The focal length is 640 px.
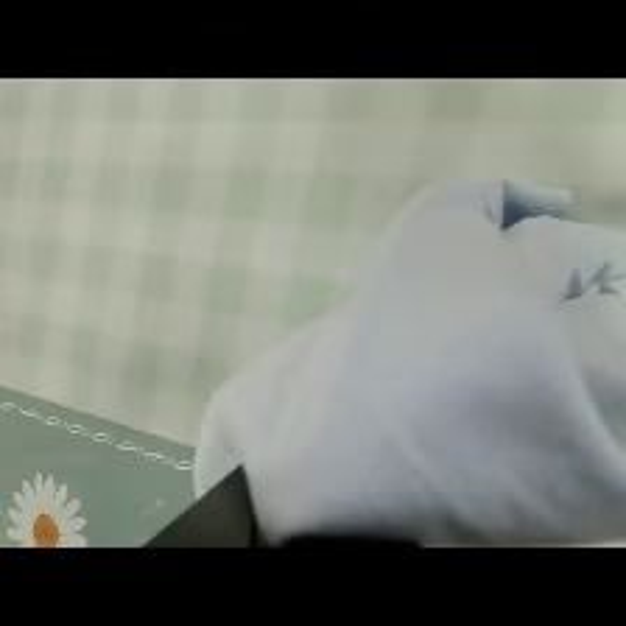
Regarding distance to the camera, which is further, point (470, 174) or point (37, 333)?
point (37, 333)

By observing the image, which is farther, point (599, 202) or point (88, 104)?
point (88, 104)

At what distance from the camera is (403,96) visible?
18.00 inches

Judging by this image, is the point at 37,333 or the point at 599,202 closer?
the point at 599,202

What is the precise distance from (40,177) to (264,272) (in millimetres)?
301

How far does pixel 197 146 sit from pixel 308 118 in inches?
4.34

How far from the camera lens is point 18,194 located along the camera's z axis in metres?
0.688

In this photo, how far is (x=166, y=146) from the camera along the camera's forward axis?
0.577m

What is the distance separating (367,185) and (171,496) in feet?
1.039

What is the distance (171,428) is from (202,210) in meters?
0.195

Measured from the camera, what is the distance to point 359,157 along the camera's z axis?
477 millimetres

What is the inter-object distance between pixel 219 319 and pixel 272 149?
0.482ft

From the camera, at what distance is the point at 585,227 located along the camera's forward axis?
0.400 m

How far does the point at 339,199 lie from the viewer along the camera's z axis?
0.487 m

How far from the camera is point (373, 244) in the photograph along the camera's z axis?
1.553ft

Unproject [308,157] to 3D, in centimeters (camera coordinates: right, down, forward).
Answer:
(2.9, -14.8, 49.8)

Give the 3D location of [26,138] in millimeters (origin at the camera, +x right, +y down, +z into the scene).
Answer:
(-259, -222, 679)

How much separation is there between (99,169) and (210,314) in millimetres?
198

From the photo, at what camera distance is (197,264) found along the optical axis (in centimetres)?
56.0

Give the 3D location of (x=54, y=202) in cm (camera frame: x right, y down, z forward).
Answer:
(-22.3, -14.9, 65.8)

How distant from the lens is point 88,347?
0.640m
